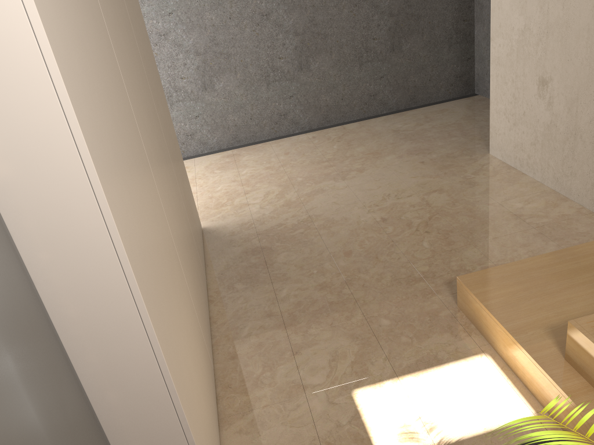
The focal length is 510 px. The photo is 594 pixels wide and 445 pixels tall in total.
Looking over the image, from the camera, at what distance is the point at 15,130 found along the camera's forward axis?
1.06 m

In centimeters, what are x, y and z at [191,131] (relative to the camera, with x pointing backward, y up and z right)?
(-533, 95, -110)

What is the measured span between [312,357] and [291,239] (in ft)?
3.87

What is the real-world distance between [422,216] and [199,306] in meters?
1.70

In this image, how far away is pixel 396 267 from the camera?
2.95 m

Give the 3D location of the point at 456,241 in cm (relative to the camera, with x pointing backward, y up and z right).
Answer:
(-309, -12, 96)

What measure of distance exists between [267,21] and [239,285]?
3063 millimetres

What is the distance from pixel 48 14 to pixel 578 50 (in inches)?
114

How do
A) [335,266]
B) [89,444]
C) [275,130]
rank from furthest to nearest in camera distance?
[275,130]
[335,266]
[89,444]

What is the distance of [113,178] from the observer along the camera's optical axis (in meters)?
1.29

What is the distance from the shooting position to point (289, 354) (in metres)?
2.45

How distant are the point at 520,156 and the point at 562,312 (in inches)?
75.4

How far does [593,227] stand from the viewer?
118 inches

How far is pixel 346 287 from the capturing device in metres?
2.86

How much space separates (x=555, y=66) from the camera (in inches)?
125

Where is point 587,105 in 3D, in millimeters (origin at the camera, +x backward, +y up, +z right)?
(-2971, 675, 1680)

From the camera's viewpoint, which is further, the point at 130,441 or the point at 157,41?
the point at 157,41

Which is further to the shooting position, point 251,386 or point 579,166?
point 579,166

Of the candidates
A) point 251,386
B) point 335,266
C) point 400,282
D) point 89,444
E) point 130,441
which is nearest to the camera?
point 89,444

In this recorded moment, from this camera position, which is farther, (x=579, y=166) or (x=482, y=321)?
(x=579, y=166)

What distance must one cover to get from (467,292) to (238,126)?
11.7 feet

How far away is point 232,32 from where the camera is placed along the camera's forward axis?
5007mm

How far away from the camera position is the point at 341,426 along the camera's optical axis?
203 centimetres
